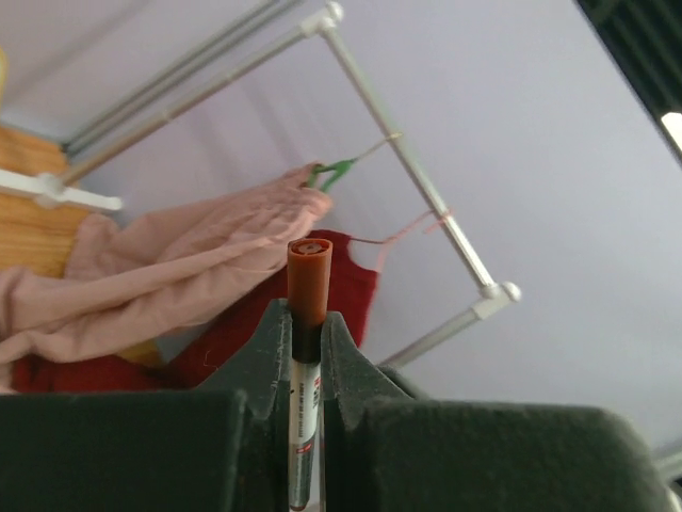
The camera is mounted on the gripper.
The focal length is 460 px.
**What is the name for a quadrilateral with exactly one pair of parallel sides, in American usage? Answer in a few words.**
A trapezoid

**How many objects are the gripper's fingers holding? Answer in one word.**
One

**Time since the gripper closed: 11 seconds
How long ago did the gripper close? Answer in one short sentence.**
The gripper closed 11 seconds ago.

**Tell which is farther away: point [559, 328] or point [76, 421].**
point [559, 328]

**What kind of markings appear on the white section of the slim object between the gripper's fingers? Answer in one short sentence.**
It has small printed markings in dark and red tones.

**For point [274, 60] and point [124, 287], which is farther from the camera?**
point [274, 60]

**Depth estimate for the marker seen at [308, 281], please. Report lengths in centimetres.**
11.8 centimeters

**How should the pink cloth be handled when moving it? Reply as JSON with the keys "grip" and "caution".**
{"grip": "pinch a fold of the fabric gently", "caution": "free any ties first and avoid pulling hard"}

